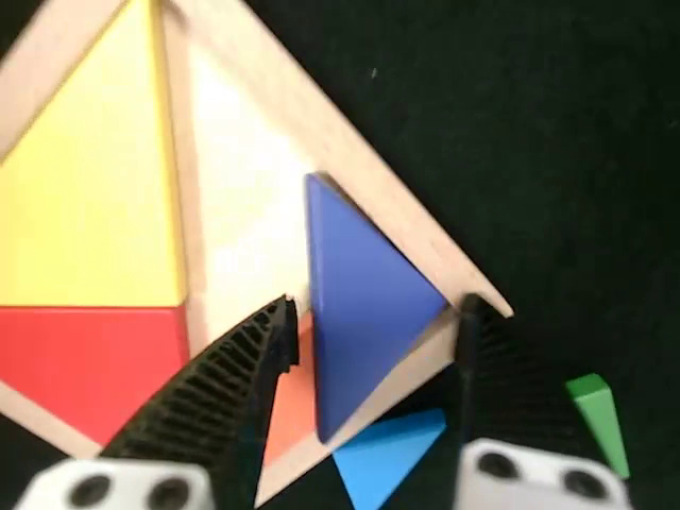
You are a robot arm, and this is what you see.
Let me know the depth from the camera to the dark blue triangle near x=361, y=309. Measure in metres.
0.126 m.
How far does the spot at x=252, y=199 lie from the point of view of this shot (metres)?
0.120 m.
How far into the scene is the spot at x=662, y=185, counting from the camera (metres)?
0.124 m.
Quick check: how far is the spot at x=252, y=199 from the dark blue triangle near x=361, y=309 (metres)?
0.040 m.
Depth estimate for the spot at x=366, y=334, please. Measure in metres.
0.129 m.
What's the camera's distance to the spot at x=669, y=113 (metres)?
0.118 m.
